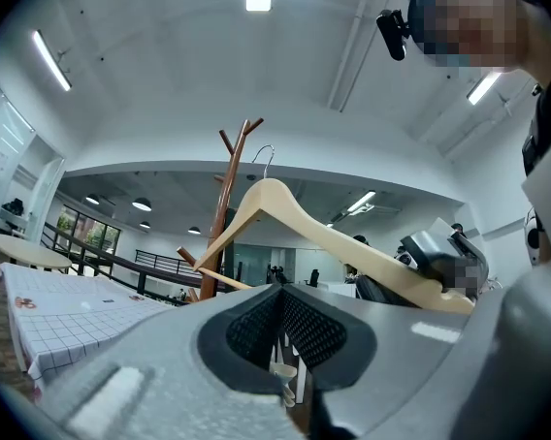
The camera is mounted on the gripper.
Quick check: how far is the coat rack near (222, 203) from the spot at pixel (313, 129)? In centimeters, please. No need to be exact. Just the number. 178
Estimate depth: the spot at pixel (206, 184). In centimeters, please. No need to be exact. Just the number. 385
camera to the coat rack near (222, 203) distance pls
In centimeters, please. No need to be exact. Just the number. 39
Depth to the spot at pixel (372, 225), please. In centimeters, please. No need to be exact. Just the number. 443
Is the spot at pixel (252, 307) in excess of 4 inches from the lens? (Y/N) N.
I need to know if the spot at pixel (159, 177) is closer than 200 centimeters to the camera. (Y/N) N.
